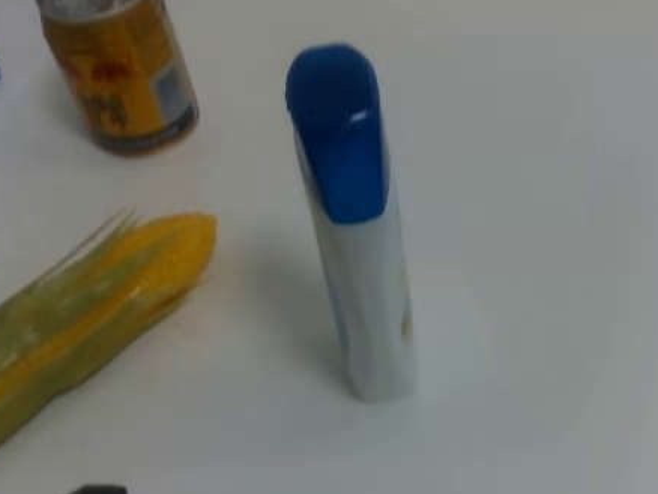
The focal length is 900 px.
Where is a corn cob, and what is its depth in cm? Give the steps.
Position in the image: (68, 323)
Edge pixels: (47, 272), (113, 358)
Size in pixels = √((113 − 47)² + (358 − 272)²) = 108 px
Physical size ≈ 5.1 cm
Depth = focal length × physical size ÷ size in pixels = 900 × 5.1 ÷ 108 = 42.5 cm
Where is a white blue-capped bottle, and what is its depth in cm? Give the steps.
Position in the image: (332, 83)
Edge pixels: (315, 231), (398, 214)
Size in pixels = √((398 − 315)² + (231 − 214)²) = 85 px
Physical size ≈ 3.2 cm
Depth = focal length × physical size ÷ size in pixels = 900 × 3.2 ÷ 85 = 33.9 cm
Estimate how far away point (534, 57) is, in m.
0.587
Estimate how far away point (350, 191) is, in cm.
32.1
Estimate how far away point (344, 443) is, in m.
0.422
